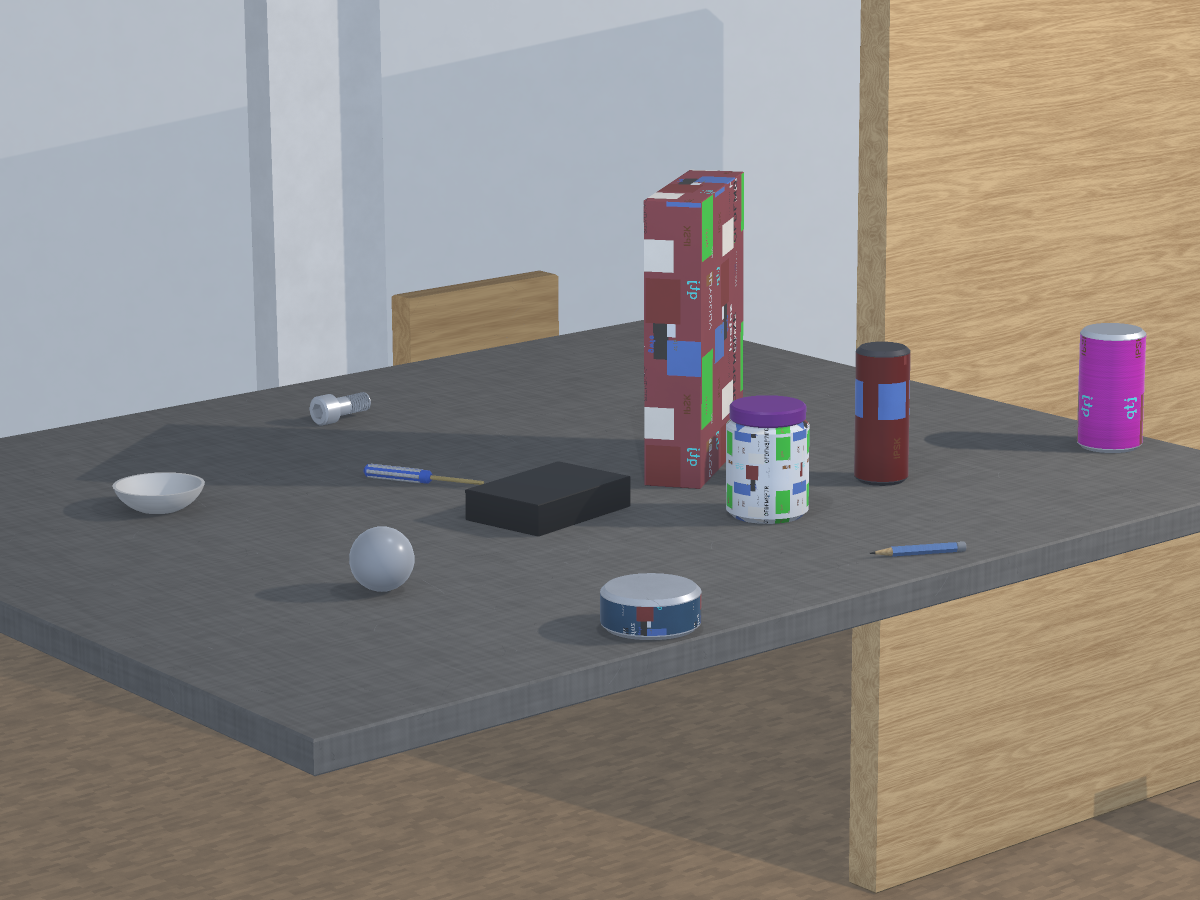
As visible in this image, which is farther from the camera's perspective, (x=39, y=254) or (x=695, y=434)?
(x=39, y=254)

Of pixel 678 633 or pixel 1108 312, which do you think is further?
pixel 1108 312

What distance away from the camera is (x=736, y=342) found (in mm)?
3265

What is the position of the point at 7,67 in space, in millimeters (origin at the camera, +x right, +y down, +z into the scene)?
(-1180, -762, 6458)

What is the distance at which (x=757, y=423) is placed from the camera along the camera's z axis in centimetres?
300.7

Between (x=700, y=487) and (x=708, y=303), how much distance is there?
0.587 feet

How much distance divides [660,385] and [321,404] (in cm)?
43.8

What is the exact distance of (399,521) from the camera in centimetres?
304.8

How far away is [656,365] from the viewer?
3.134 metres

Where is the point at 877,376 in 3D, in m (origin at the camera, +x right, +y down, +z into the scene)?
(0.268, -0.071, 3.131)

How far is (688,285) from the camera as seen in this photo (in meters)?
3.106

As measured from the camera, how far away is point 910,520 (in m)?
3.040

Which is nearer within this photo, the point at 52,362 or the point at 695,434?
the point at 695,434

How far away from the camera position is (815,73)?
248.67 inches

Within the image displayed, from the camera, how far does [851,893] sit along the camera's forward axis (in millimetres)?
4533

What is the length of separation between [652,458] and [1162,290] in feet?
5.629

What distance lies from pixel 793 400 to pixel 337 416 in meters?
0.582
